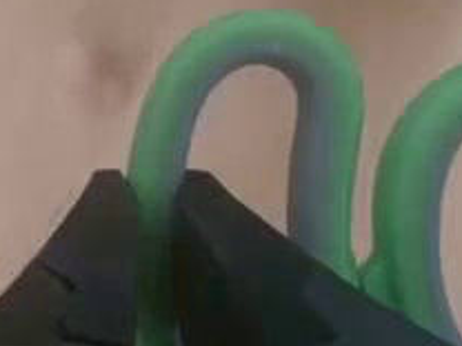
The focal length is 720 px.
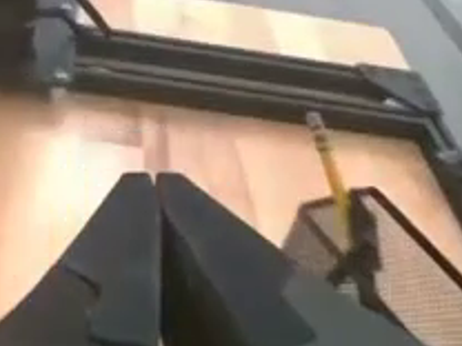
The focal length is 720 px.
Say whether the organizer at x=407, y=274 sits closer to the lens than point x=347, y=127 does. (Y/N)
Y

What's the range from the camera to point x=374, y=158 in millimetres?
Approximately 620 mm

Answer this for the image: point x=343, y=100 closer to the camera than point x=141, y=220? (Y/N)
N

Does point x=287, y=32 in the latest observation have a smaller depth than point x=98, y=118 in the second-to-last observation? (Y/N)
N

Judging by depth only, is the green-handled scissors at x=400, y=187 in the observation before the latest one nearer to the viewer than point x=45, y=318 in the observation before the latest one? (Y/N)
N

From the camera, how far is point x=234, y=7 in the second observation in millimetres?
Approximately 746 mm

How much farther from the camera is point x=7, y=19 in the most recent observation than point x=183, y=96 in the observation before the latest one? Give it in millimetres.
426 mm

